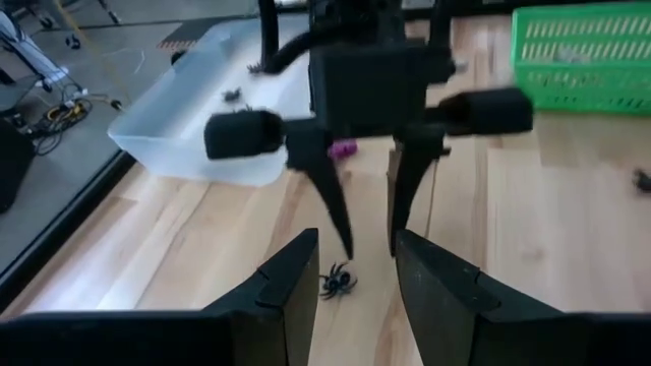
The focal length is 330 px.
**In the photo, does the green basket seen at (582, 44) lie right or left of the spider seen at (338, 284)? Return JSON.**
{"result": "right"}

**in the photo, does the spider have to go down or up to get to the green basket seen at (582, 44)? Return JSON.**
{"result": "up"}

